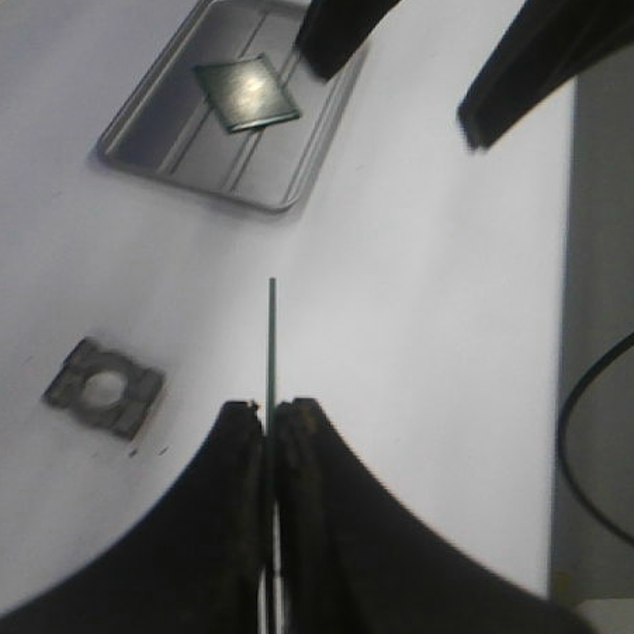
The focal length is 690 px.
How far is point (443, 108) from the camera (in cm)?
54.7
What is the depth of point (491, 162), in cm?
51.2
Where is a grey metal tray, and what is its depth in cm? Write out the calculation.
Location: (167, 137)
Opposite edges: (153, 64), (331, 137)
Span in pixels = √((331 - 153)² + (137 - 64)²) = 192 px
Real span ≈ 15.2 cm
Distance = focal length · real span / span in pixels = 690 · 15.2 / 192 = 54.6 cm
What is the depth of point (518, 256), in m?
0.458
